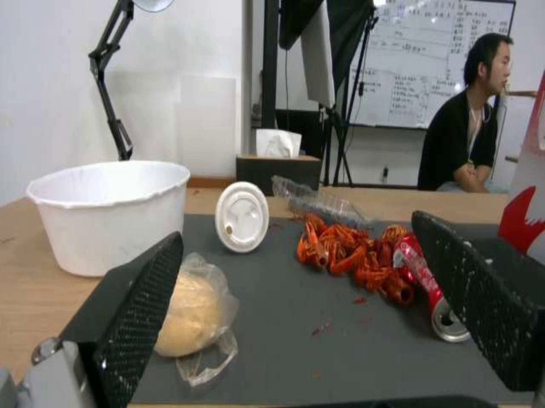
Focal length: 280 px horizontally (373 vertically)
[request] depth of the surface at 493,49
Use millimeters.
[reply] 1574 mm
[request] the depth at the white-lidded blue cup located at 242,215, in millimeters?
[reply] 454 mm
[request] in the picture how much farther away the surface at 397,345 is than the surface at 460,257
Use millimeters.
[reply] 215 mm
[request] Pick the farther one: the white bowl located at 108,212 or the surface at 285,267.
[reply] the surface at 285,267
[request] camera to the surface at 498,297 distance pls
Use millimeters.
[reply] 76 mm
